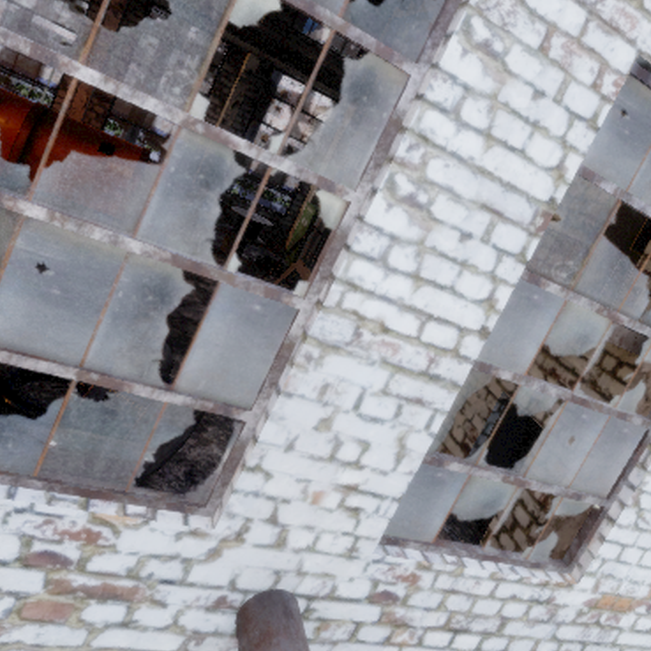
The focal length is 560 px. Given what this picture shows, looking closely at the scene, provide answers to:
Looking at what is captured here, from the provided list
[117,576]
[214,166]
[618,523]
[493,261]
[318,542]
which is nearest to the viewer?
[493,261]

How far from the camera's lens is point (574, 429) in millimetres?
8423

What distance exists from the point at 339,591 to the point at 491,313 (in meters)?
3.10

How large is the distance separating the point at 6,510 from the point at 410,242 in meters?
3.62

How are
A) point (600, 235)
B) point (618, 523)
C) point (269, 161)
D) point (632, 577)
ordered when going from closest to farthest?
point (269, 161), point (618, 523), point (632, 577), point (600, 235)

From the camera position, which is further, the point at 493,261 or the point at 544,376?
the point at 544,376

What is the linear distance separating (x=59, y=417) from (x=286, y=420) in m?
4.12

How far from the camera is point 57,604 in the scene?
502 centimetres

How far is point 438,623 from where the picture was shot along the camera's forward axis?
6435 millimetres

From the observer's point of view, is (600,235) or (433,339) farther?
(600,235)

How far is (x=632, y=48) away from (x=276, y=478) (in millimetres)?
4711

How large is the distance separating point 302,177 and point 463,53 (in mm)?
1519

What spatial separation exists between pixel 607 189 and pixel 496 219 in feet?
4.16

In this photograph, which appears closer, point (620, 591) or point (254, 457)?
point (254, 457)

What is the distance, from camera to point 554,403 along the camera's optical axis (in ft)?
29.1

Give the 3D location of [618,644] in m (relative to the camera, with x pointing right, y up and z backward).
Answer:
(3.86, -4.11, -7.62)

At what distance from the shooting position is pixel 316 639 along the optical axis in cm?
601

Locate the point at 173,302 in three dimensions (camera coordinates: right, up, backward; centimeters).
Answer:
(-336, 61, -1315)

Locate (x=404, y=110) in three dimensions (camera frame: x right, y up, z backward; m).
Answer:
(0.62, 1.68, -4.16)

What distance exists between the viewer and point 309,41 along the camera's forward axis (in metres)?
20.3

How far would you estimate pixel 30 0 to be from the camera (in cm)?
3347

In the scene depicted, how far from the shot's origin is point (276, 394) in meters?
4.82

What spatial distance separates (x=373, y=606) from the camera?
19.8 ft
